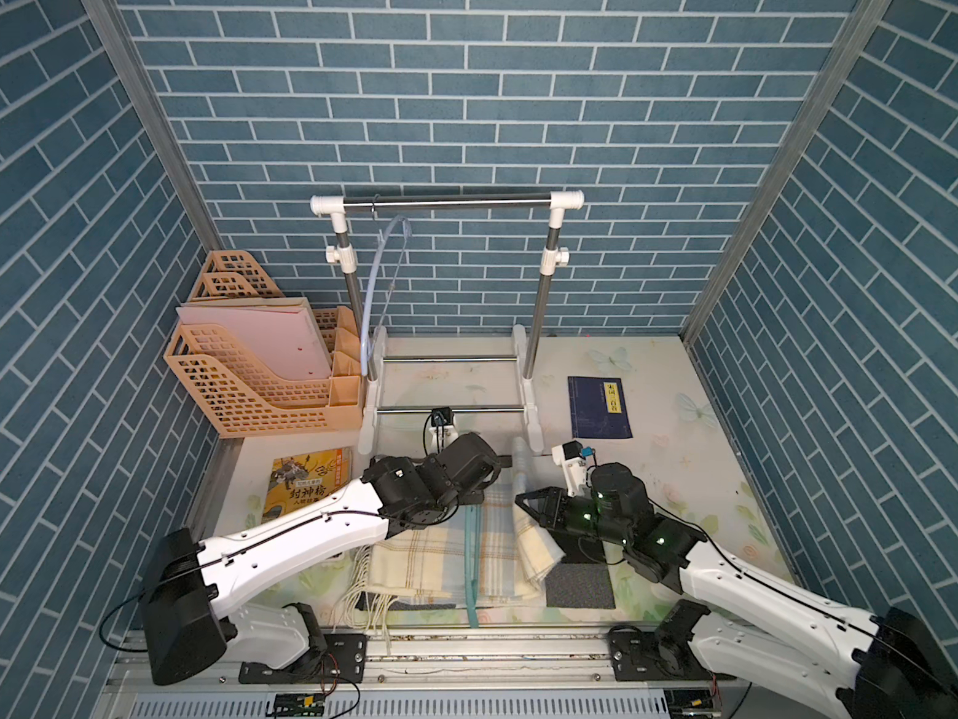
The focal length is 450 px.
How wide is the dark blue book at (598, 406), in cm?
13.7
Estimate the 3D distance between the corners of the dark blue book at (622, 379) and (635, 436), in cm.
16.1
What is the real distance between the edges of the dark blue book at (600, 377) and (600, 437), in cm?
16.8
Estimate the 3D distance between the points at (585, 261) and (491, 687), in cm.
89.0
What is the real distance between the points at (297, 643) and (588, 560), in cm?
43.6
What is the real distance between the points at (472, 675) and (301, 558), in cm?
46.0
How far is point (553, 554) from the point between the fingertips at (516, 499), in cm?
10.7
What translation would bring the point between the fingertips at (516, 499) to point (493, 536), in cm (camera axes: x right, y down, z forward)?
-3.5, 9.1, 7.2
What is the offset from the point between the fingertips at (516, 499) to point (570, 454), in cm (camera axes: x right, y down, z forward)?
8.4, -8.5, -4.2
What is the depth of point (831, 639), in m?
0.45
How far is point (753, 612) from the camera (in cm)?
51.0
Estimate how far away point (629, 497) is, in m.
0.60
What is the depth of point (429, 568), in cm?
82.4
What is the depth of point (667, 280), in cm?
114.3
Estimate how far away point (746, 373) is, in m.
1.04
